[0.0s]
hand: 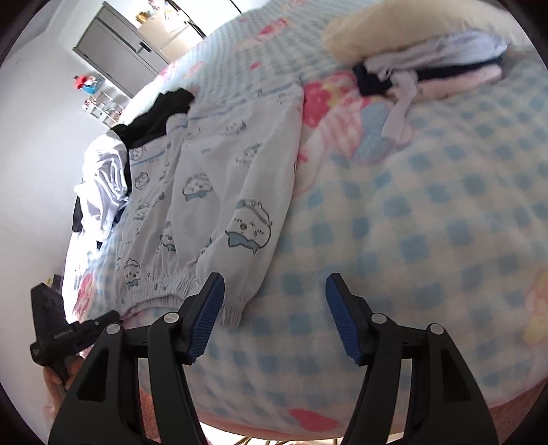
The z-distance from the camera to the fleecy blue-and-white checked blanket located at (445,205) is 9 centimetres.
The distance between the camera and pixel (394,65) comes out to 14 centimetres.
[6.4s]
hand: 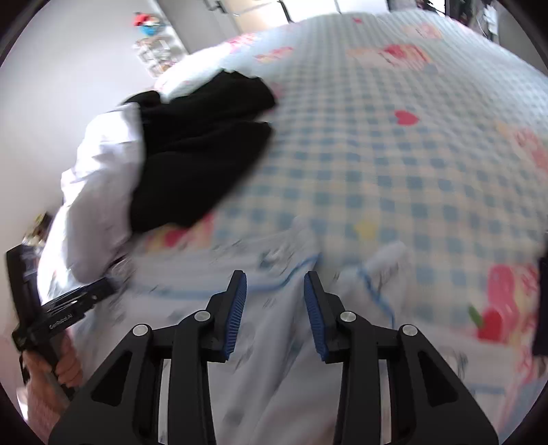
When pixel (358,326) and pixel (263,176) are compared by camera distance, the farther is pixel (263,176).
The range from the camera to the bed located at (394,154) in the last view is 21 centimetres.
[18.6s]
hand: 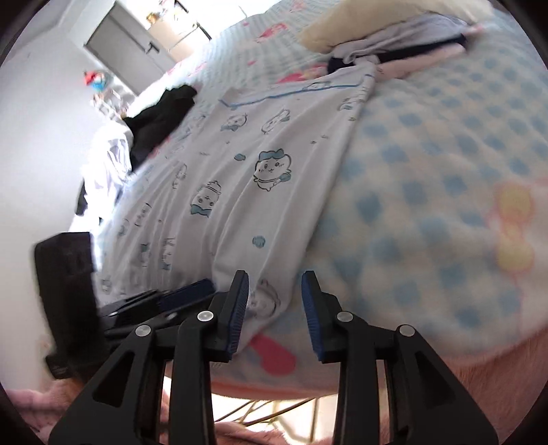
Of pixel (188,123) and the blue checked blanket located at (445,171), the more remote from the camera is pixel (188,123).
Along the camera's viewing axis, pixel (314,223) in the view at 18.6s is 14 centimetres out.
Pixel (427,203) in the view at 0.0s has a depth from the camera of 10 centimetres.
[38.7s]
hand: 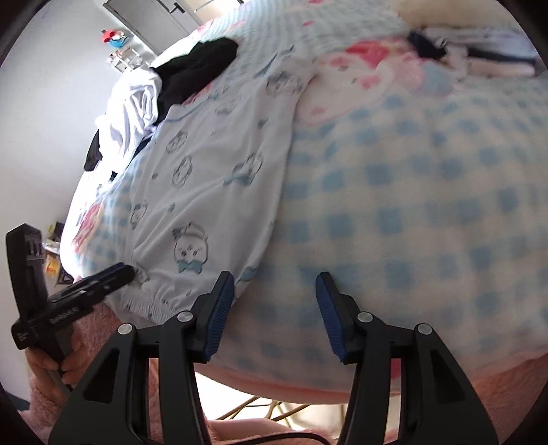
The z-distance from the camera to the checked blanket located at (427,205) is 8 centimetres.
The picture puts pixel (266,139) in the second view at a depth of 27 centimetres.
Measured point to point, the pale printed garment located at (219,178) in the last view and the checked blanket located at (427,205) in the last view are 15 centimetres apart.
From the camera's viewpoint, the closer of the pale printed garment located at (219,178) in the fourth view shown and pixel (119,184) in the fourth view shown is the pale printed garment located at (219,178) in the fourth view shown.
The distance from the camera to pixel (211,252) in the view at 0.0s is 14 centimetres.
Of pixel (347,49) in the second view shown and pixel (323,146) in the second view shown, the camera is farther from pixel (347,49) in the second view shown.
